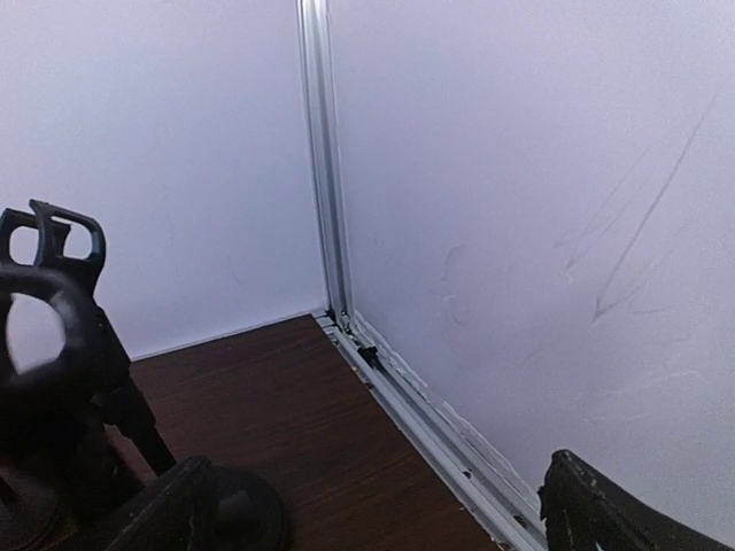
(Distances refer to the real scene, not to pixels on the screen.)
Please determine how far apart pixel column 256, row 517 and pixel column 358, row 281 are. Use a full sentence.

The estimated distance from pixel column 358, row 281 to pixel column 256, row 517 is 0.34 meters.

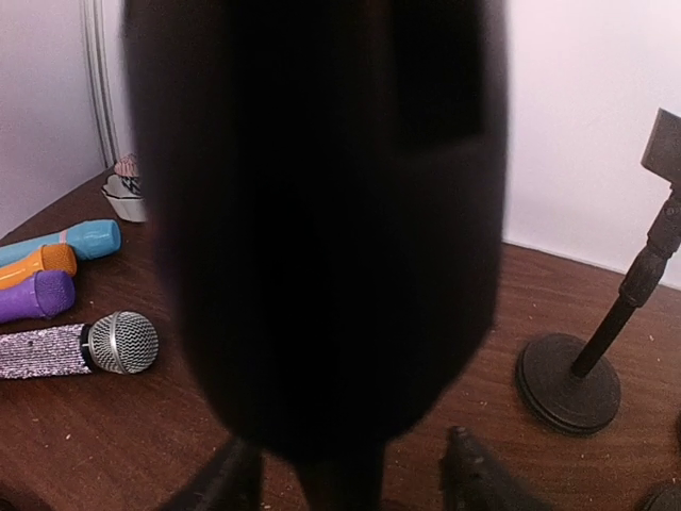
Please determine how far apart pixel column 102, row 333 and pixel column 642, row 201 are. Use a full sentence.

The estimated distance from pixel column 642, row 201 to pixel column 102, row 333 is 0.64 meters.

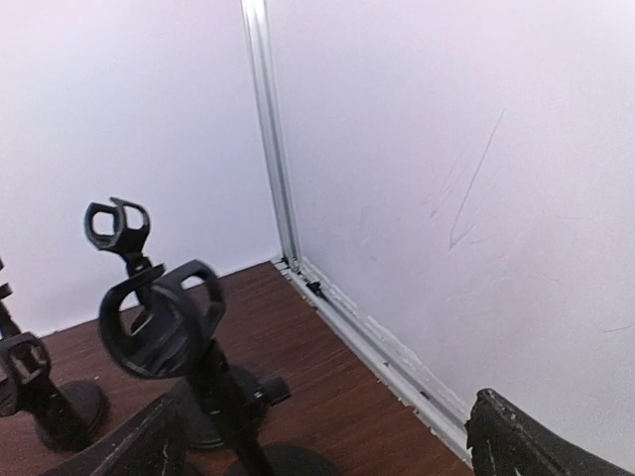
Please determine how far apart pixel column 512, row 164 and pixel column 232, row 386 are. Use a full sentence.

The estimated distance from pixel column 232, row 386 to pixel column 512, row 164 is 0.22 meters.

